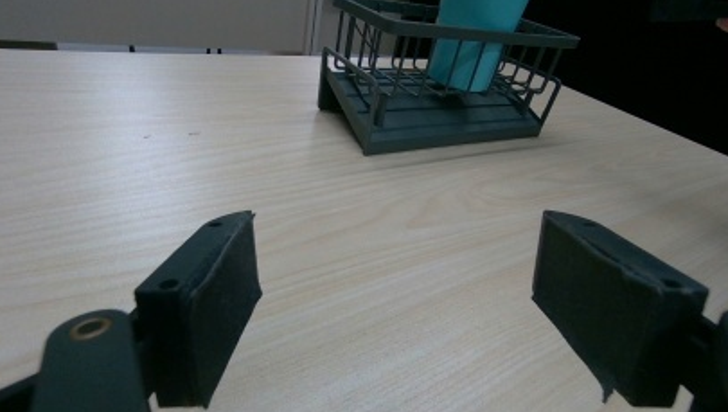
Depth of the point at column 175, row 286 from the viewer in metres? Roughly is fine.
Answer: roughly 0.06 meters
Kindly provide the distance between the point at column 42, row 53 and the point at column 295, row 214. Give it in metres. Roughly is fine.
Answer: roughly 0.33 meters
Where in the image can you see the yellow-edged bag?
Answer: I'd need a view that shows the yellow-edged bag, and this one doesn't.
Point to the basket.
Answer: column 434, row 112
